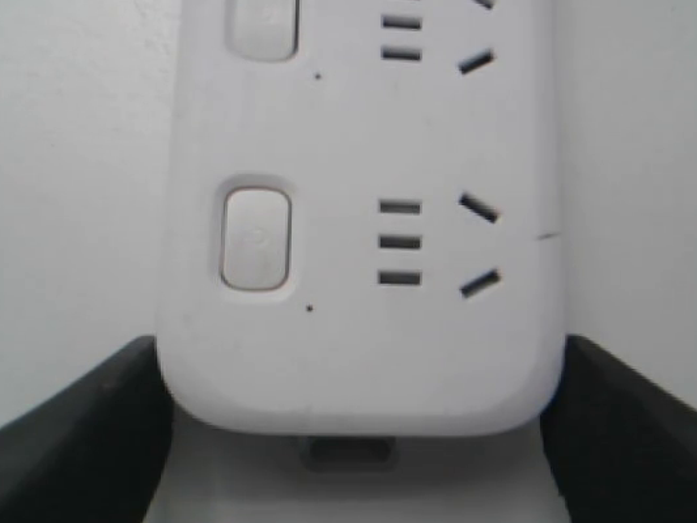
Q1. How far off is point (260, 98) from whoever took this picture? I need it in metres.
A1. 0.114 metres

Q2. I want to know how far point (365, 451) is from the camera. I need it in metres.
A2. 0.129 metres

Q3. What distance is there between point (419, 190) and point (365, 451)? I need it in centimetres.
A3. 5.3 centimetres

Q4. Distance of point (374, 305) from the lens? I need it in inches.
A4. 4.3 inches

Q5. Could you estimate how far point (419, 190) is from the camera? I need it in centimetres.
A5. 11.3 centimetres

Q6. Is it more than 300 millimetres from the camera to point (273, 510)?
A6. no

